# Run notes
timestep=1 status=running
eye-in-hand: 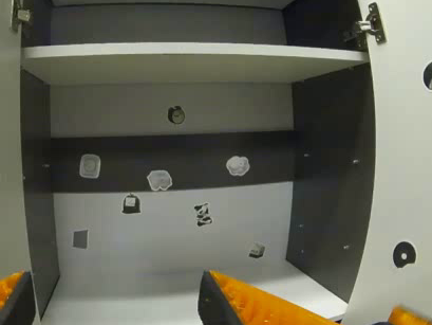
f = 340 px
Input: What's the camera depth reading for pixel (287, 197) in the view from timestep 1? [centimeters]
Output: Close to 72.8cm.
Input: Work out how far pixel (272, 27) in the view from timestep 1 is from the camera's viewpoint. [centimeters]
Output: Estimated at 68.7cm.
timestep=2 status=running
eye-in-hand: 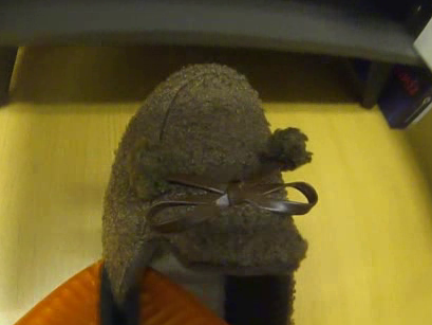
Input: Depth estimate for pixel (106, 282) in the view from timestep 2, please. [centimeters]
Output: Maybe 12.4cm.
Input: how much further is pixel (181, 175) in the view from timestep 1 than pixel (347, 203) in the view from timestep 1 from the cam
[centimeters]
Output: It's 12.9cm farther away.
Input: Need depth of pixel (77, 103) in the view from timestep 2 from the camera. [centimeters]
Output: Roughly 29.0cm from the viewpoint.
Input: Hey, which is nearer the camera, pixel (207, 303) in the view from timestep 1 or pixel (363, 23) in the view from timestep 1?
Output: It's pixel (207, 303) in the view from timestep 1.
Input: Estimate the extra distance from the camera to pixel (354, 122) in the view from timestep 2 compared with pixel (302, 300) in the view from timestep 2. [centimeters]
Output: by 12.0cm
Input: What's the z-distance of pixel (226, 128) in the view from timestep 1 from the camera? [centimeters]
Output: The depth is 67.9cm.
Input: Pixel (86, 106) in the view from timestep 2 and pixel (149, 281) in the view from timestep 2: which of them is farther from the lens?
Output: Pixel (86, 106) in the view from timestep 2 is further.
